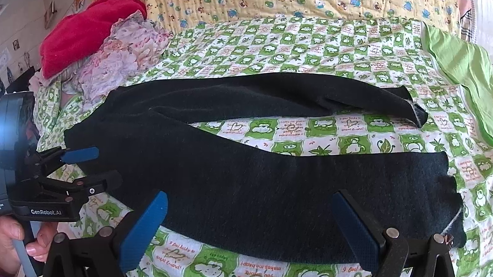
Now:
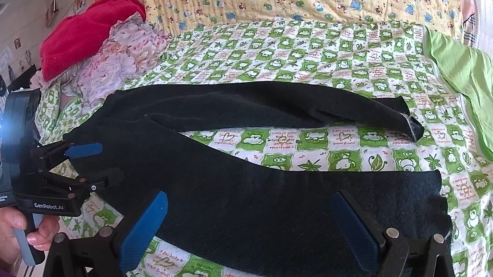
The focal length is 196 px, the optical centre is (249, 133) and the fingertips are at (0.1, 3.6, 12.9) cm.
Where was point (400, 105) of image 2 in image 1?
[403, 93]
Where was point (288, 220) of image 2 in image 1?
[304, 203]
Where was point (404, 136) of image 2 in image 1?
[409, 122]
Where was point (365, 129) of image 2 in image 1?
[372, 117]
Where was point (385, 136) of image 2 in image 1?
[391, 122]
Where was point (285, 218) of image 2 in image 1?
[300, 201]
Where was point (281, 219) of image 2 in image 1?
[296, 202]
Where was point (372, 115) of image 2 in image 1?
[377, 101]
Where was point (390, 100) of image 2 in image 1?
[393, 89]
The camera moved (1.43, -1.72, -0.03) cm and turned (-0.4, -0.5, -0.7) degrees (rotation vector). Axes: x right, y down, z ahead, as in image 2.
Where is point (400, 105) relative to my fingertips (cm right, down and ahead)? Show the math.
Match in image 1: (403, 93)
Lens distortion: too large to triangulate
Depth ~ 22.4 cm
Right of the camera ~ 22.4 cm
Down from the camera ~ -4.2 cm
From the fingertips = (right, down, depth) - fingertips = (22.4, -4.2, 22.4) - (0.1, 3.6, 12.9) = (22.3, -7.8, 9.5) cm
Between the fingers? no
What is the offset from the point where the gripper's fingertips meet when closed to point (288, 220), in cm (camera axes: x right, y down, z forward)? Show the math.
Match in image 1: (304, 203)
Lens distortion: too large to triangulate
Depth ~ 16.5 cm
Right of the camera ~ 3.6 cm
Down from the camera ~ 8.0 cm
From the fingertips = (right, down, depth) - fingertips = (3.6, 8.0, 16.5) - (0.1, 3.6, 12.9) = (3.5, 4.4, 3.6) cm
Between the fingers? no
